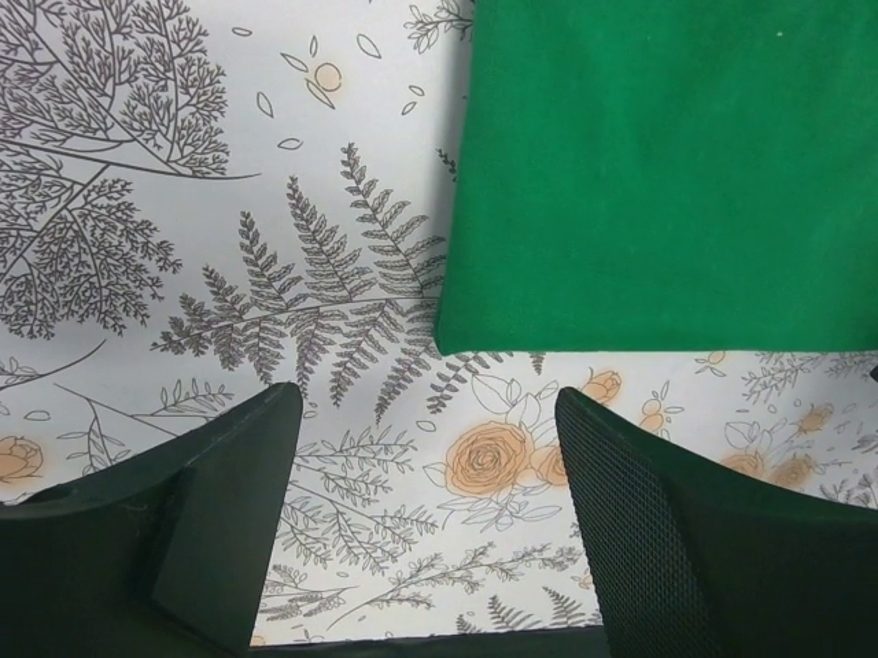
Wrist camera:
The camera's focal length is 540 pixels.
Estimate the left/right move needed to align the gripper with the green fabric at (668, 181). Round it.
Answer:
Probably 8 cm to the right.
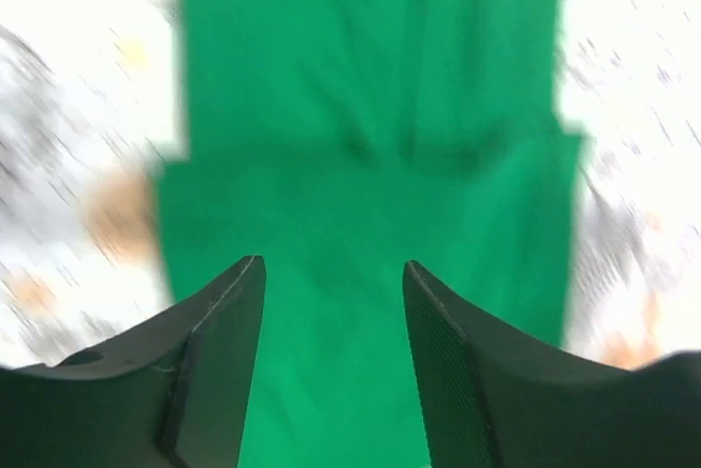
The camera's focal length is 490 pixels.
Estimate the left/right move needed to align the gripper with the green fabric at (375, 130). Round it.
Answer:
Probably 2 cm to the right.
